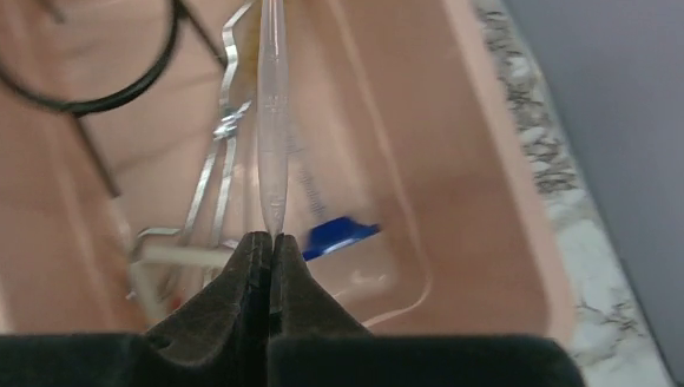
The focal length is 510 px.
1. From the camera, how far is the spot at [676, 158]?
35.5 cm or so.
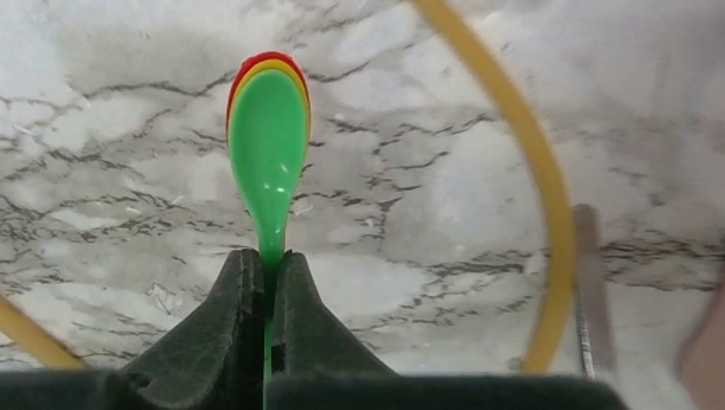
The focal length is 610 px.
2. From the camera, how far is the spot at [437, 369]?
21.2 cm or so.
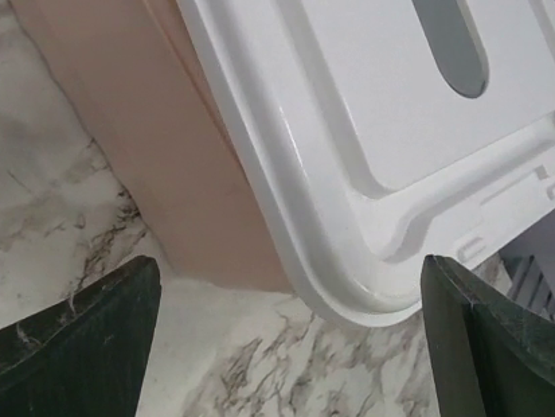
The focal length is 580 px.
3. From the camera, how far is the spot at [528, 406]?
7.6 cm or so.
